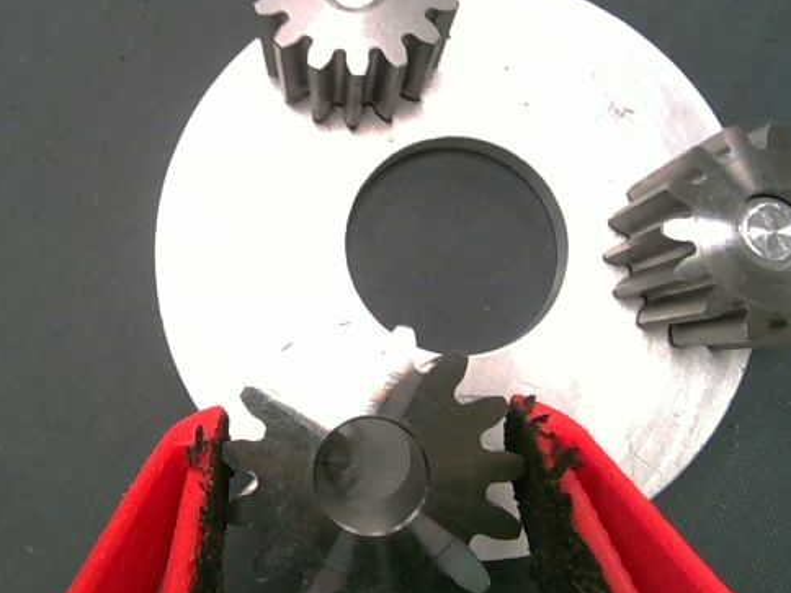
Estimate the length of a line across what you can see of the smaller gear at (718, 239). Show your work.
Real size ~ 4.2 cm
Opposite edges: (718, 134), (718, 347)
Apparent size = 347 - 134 = 213 px
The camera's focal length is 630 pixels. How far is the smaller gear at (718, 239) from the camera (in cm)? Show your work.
Distance from the camera = focal length * real size / apparent size = 630 * 4.2 / 213 = 12.4 cm
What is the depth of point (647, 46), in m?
0.153
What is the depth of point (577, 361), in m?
0.140
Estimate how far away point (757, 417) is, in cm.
14.4
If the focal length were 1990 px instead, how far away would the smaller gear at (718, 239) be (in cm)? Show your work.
Distance from the camera = focal length * real size / apparent size = 1990 * 4.2 / 213 = 39.2 cm
